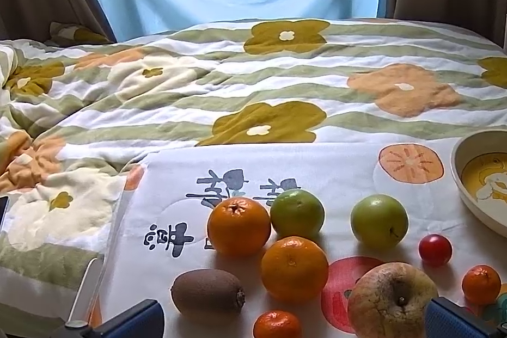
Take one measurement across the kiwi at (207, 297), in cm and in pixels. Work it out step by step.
True size ≈ 4.6 cm
Opposite edges: (207, 269), (207, 324)
Size in pixels = 324 − 269 = 55 px
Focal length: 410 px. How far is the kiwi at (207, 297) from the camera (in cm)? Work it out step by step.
Depth = focal length × true size ÷ size in pixels = 410 × 4.6 ÷ 55 = 34.3 cm
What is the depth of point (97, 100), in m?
1.022
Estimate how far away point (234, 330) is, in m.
0.332
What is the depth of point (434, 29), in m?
1.256
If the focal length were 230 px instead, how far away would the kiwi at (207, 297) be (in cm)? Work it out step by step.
Depth = focal length × true size ÷ size in pixels = 230 × 4.6 ÷ 55 = 19.2 cm
